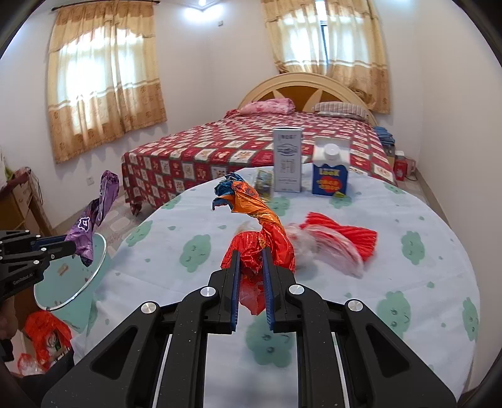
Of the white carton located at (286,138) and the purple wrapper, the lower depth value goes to the purple wrapper.
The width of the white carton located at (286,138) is 0.053 meters.
